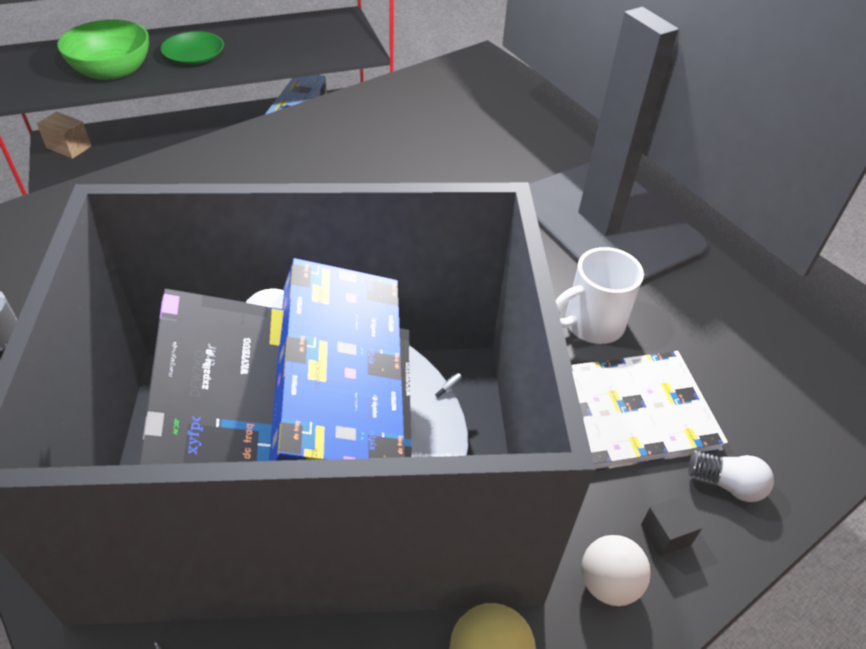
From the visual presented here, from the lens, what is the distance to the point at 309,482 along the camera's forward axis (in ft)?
1.548

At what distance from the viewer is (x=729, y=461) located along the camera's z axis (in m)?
0.706

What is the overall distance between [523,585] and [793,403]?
1.272ft

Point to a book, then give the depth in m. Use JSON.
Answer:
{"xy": [644, 411], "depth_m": 0.769}

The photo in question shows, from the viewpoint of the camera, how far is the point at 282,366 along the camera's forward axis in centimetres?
55.8

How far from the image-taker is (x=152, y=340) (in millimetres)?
791

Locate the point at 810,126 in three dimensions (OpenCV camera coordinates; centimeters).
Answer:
(34.3, -18.0, 68.0)

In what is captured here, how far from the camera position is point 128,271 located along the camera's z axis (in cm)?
71.6

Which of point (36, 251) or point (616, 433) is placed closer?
point (616, 433)

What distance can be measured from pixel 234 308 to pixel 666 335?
503 mm

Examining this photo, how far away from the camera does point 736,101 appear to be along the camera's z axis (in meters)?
0.741

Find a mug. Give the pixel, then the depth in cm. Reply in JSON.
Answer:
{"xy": [598, 304], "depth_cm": 80.4}

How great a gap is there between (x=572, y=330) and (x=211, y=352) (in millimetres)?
436

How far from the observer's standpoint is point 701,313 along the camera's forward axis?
88.5 cm

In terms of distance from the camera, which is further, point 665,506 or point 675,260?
point 675,260

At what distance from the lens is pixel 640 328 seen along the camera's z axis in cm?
86.6

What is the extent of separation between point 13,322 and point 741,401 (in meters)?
0.730

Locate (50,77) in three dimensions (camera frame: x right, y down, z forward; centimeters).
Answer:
(-69.7, -45.0, 136.5)

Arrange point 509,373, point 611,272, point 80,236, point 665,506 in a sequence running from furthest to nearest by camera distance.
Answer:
1. point 611,272
2. point 509,373
3. point 665,506
4. point 80,236
